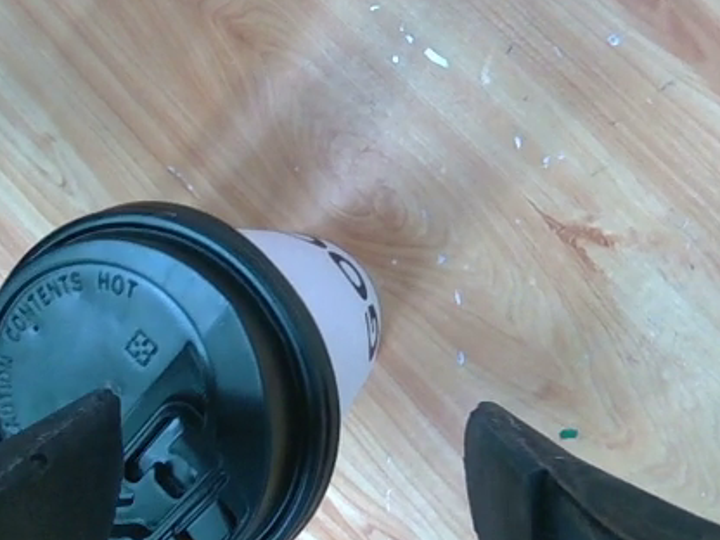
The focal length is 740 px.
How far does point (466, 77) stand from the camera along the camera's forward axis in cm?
24.7

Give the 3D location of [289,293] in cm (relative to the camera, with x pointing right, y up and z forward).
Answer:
(-1.5, -0.5, 15.7)

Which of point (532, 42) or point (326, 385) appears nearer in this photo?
point (326, 385)

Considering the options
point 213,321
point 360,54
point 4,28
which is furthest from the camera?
point 4,28

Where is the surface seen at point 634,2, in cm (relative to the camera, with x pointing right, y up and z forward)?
(8.2, 7.9, 23.1)

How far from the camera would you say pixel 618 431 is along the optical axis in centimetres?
24.8

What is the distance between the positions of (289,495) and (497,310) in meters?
0.122

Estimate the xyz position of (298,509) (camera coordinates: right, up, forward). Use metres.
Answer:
(-0.013, -0.051, 0.156)

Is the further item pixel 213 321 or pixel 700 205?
pixel 700 205

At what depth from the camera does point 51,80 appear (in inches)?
11.33

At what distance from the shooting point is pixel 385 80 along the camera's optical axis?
254mm

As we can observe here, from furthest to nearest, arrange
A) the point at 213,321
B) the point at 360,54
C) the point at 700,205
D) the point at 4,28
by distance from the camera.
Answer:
the point at 4,28 > the point at 360,54 > the point at 700,205 > the point at 213,321

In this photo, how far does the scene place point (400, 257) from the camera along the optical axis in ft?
0.853

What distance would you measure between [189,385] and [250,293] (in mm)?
23

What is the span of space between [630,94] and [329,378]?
0.461 feet

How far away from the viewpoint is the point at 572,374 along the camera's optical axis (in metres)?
0.250

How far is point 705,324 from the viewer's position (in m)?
0.237

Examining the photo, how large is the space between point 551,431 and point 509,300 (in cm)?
4.7

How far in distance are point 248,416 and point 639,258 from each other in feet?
0.483

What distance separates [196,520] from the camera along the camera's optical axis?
0.498 ft

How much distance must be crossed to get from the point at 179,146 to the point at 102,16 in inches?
2.22

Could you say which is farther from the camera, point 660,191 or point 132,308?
point 660,191

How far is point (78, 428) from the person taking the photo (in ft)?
0.397
